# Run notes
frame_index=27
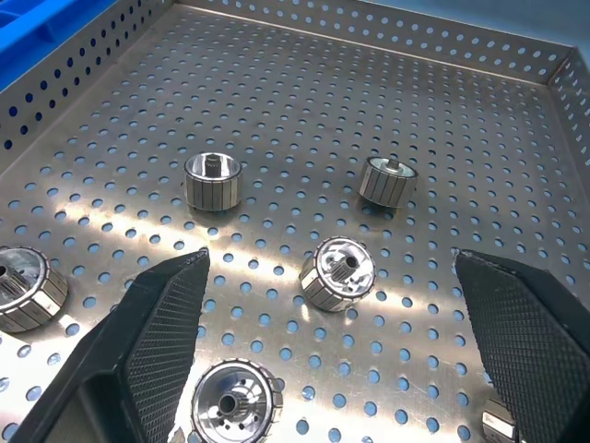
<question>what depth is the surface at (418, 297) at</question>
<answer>approx. 226 millimetres</answer>
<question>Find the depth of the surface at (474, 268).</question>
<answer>approx. 94 millimetres</answer>
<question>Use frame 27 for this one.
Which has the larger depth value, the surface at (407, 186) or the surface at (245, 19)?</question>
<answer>the surface at (245, 19)</answer>
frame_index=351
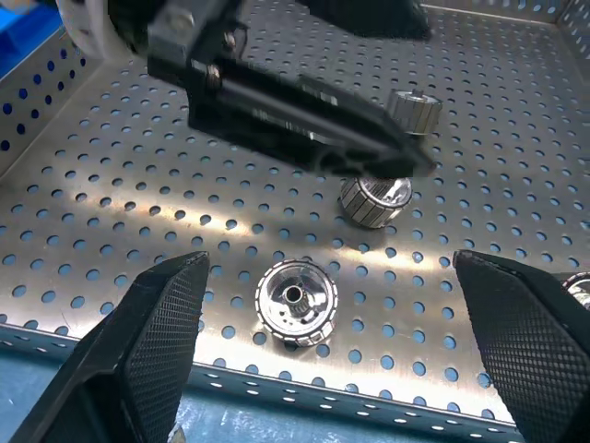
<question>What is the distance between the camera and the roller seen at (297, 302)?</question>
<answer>approx. 160 millimetres</answer>
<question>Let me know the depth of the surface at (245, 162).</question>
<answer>approx. 243 millimetres</answer>
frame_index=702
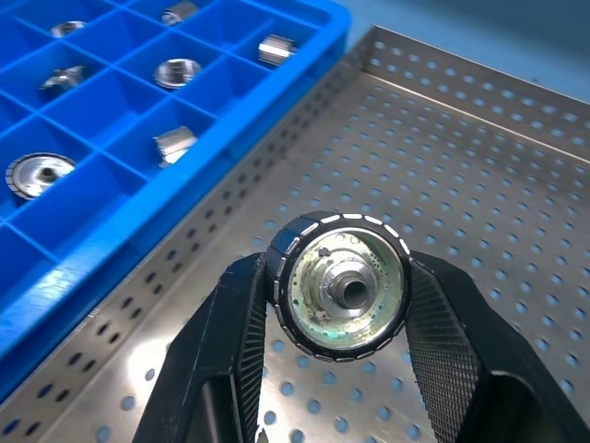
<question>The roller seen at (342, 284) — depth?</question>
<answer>approx. 86 millimetres</answer>
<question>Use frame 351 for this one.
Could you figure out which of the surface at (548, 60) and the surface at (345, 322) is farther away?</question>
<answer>the surface at (548, 60)</answer>
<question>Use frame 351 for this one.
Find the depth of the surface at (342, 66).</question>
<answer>approx. 322 millimetres</answer>
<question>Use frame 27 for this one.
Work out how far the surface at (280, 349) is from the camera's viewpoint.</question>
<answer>approx. 197 millimetres</answer>
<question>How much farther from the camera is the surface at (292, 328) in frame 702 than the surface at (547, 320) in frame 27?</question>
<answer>24 millimetres</answer>
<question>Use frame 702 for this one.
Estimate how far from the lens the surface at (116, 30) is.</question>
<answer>approx. 295 millimetres</answer>
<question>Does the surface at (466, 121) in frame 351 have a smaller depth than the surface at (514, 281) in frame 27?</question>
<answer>nope</answer>
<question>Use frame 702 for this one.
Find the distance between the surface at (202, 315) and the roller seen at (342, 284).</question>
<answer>approx. 33 millimetres</answer>
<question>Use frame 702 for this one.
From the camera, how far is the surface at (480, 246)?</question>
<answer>approx. 245 millimetres</answer>
